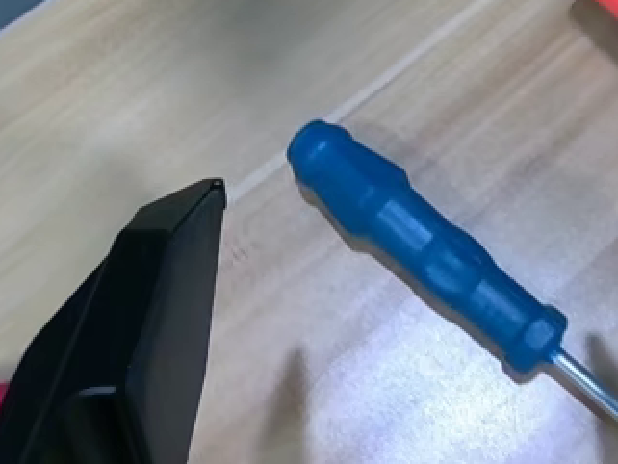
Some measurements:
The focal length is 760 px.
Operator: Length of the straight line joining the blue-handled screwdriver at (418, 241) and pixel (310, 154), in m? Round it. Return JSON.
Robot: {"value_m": 0.04}
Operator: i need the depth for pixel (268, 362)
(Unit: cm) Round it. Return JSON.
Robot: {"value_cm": 20}
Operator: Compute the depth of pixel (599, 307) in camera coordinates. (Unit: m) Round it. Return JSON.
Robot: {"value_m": 0.19}
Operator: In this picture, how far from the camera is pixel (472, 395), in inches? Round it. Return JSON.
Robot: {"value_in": 7}
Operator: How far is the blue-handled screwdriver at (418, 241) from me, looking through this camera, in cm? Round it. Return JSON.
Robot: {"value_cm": 18}
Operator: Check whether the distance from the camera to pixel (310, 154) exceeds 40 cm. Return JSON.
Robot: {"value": false}
